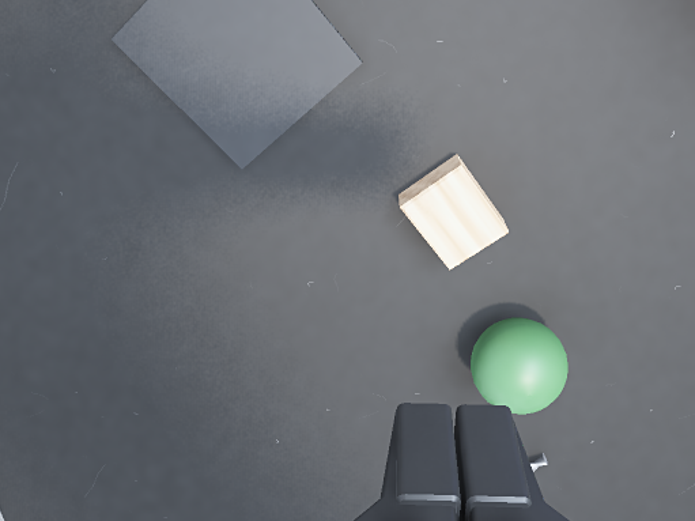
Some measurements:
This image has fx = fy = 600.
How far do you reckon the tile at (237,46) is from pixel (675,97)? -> Close to 16.8cm.
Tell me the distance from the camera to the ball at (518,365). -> Close to 24.4cm.
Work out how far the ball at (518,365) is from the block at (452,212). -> About 7.0cm apart.
